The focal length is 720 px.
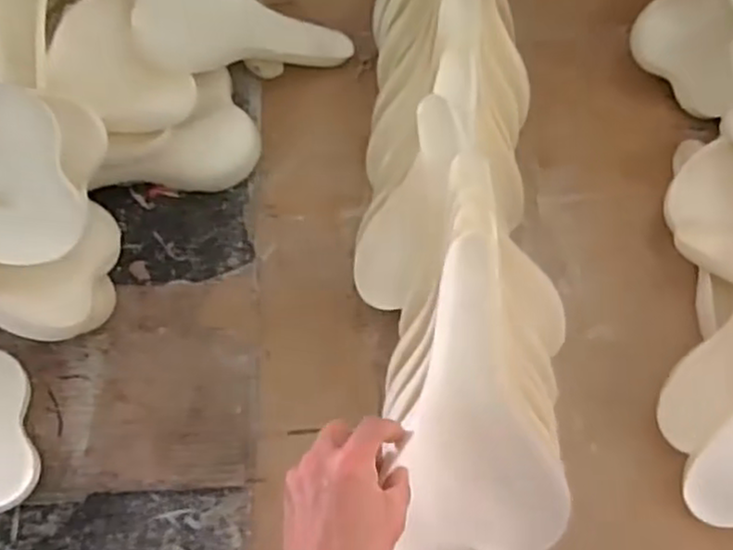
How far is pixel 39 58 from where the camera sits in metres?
0.753

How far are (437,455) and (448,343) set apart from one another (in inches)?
3.60

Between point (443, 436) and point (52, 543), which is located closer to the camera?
point (443, 436)

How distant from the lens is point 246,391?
2.435 feet

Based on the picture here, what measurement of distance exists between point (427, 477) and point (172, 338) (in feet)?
1.082

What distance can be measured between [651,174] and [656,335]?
7.89 inches

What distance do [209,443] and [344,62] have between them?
483 mm

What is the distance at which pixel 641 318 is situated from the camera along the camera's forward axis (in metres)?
0.732

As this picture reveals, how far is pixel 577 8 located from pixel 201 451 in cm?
68.7

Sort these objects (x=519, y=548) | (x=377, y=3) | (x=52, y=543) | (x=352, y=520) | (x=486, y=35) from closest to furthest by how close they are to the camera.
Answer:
(x=352, y=520) < (x=519, y=548) < (x=52, y=543) < (x=486, y=35) < (x=377, y=3)

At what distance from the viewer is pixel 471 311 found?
0.585 meters

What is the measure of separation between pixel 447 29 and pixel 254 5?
229mm

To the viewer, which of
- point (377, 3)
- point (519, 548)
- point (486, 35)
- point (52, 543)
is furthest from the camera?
point (377, 3)

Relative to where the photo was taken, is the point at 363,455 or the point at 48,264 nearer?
the point at 363,455

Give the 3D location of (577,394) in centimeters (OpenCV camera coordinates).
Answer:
(21.1, 12.1, 70.8)

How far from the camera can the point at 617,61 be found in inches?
35.70

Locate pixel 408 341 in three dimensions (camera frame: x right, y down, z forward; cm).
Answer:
(4.0, 6.4, 67.2)

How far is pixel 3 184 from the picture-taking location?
2.305 feet

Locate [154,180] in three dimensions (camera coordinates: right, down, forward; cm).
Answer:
(-23.7, -10.4, 83.6)

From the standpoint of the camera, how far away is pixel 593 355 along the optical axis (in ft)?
2.382

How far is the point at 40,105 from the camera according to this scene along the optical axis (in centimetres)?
67.8

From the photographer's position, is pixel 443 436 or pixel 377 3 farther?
pixel 377 3

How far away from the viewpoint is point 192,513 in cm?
70.1
